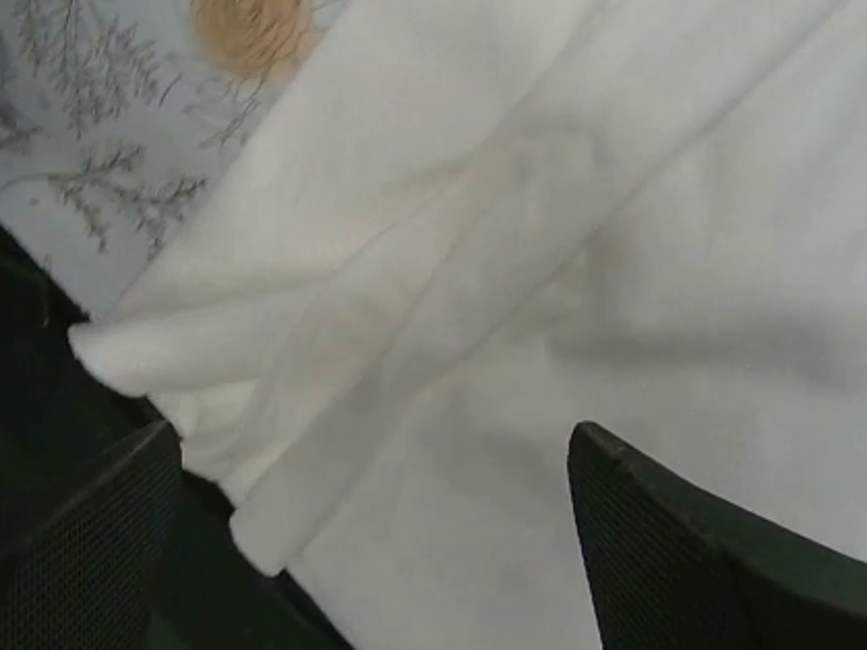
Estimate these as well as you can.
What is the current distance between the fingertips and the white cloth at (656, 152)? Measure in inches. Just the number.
4.0
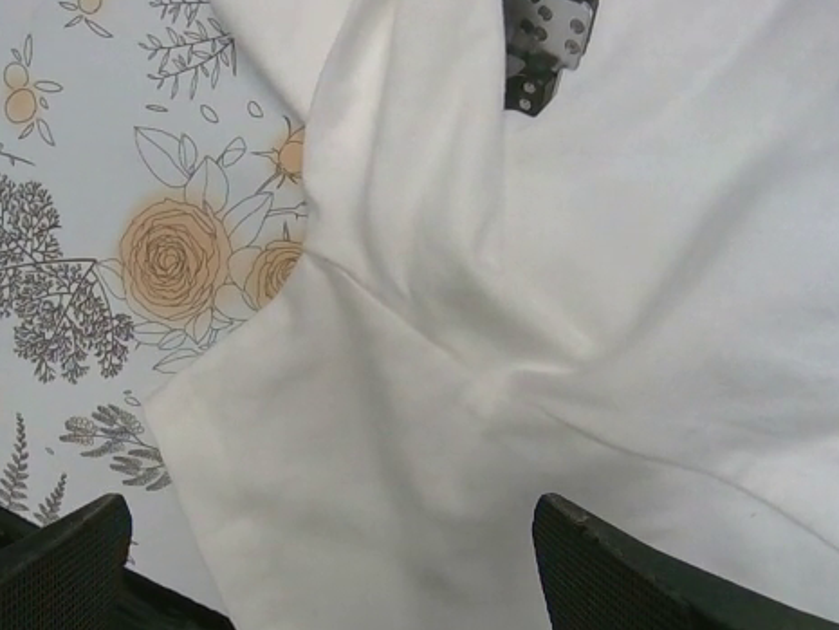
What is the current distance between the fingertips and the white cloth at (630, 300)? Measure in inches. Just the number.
4.3
